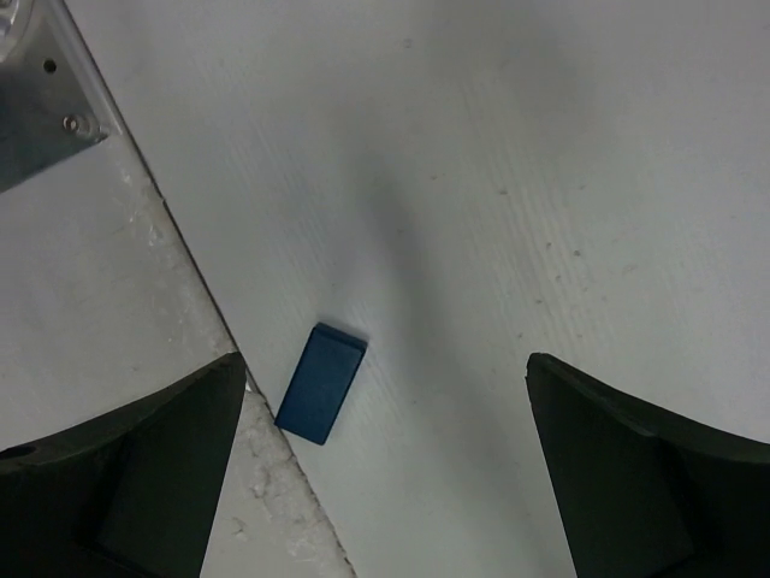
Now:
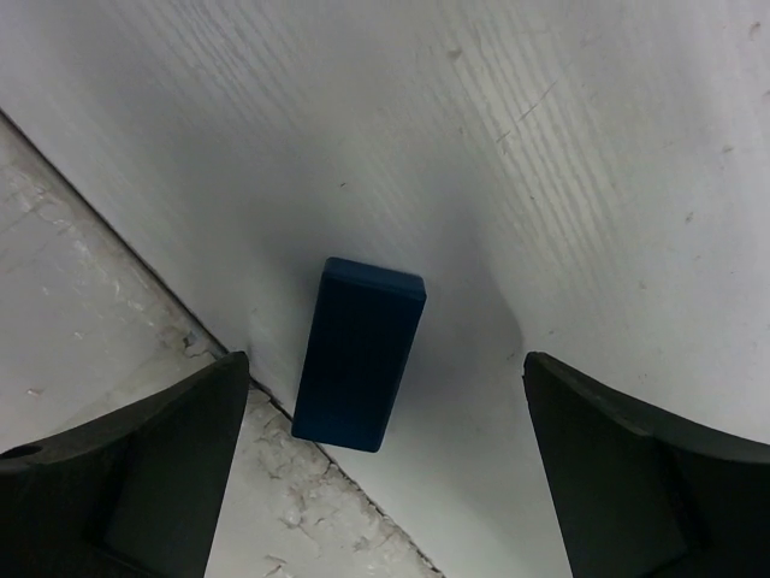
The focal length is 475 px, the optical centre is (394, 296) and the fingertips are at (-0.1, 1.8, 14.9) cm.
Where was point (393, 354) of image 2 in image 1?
[343, 379]
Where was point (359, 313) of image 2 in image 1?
[328, 352]
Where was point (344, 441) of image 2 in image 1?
[304, 433]
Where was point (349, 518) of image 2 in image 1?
[296, 499]
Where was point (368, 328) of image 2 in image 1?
[331, 361]
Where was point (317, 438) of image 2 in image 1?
[288, 428]
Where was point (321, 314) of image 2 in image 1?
[307, 352]
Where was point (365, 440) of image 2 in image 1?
[317, 434]
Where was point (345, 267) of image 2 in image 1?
[326, 327]
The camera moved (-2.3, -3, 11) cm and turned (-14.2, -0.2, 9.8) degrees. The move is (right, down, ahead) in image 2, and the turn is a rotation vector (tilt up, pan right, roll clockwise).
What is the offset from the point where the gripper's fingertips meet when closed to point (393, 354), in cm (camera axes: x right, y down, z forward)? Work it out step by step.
Match in image 1: (343, 379)
Lens distortion: small
With the camera's turn undone = (343, 379) rotated by (14.2, 0.2, -9.8) degrees = (350, 268)
Shift in y = 268 - 354 = -86 px
Pixels from centre = 268 - 296 = -28 px
Depth = (focal length * move down - pixels from centre * move ahead) / shift = (475 * (-3) - (-28) * 11) / (-86) = (-1425 - (-308)) / (-86) = -1117 / (-86) = 13.0 cm
Right of the camera = (x - centre x) * depth / focal length = (393 - 394) * 13.0 / 475 = 0.0 cm
Down from the camera = (y - centre y) * depth / focal length = (354 - 296) * 13.0 / 475 = 1.6 cm
Offset = (right, down, depth) - fingertips = (0.0, 1.6, 13.0) - (-0.1, 1.8, 14.9) = (0.1, -0.2, -1.9) cm
Between the fingers? maybe
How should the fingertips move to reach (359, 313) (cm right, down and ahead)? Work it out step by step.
Match in image 1: (328, 352)
Lens distortion: small
With the camera's turn undone = (328, 352) rotated by (14.2, 0.2, -9.8) degrees = (330, 245)
Shift in y = 245 - 313 = -68 px
Pixels from centre = 245 - 296 = -51 px
Depth = (focal length * move down - pixels from centre * move ahead) / shift = (475 * (-3) - (-51) * 11) / (-68) = (-1425 - (-561)) / (-68) = -864 / (-68) = 12.7 cm
Right of the camera = (x - centre x) * depth / focal length = (359 - 394) * 12.7 / 475 = -0.9 cm
Down from the camera = (y - centre y) * depth / focal length = (313 - 296) * 12.7 / 475 = 0.5 cm
Offset = (right, down, depth) - fingertips = (-0.9, 0.5, 12.7) - (-0.1, 1.8, 14.9) = (-0.8, -1.3, -2.2) cm
Between the fingers? no
